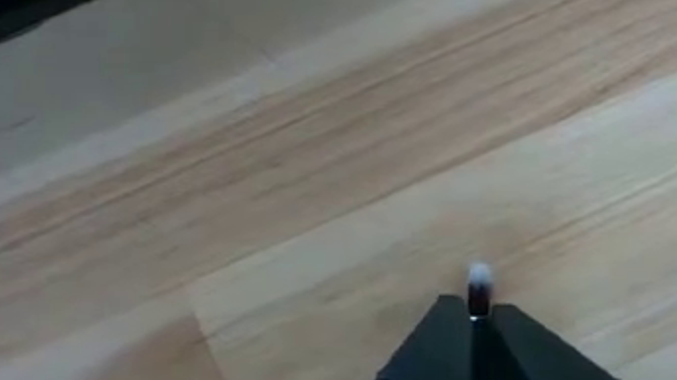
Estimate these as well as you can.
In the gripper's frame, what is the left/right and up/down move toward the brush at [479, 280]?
Left 0.2 cm, up 1.1 cm
